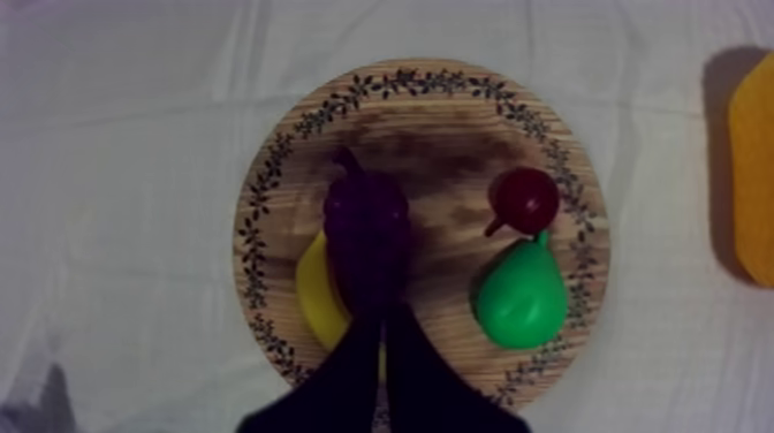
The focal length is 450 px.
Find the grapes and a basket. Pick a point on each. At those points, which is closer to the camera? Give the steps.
Grapes: at (364, 225), depth: about 30.7 cm
Basket: at (753, 173), depth: about 27.3 cm
Compare the depths: 27.3 < 30.7
Closer to the camera: basket
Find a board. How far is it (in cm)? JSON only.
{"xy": [444, 151], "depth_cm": 35.0}
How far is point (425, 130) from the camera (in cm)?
35.1
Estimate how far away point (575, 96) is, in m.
0.341
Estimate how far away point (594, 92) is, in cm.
33.9
